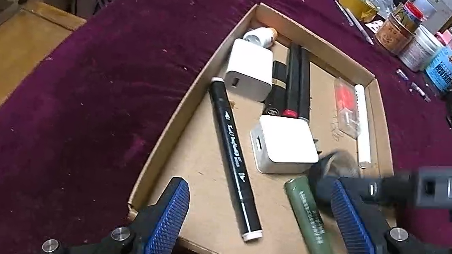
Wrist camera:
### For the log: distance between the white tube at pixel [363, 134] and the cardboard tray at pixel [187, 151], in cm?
about 20.6 cm

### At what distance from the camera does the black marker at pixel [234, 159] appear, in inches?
about 7.5 in

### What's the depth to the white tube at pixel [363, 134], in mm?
about 292 mm

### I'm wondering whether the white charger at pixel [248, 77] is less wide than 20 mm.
no

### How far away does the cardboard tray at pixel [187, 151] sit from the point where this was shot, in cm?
about 19.2 cm

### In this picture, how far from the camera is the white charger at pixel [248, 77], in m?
about 0.236 m

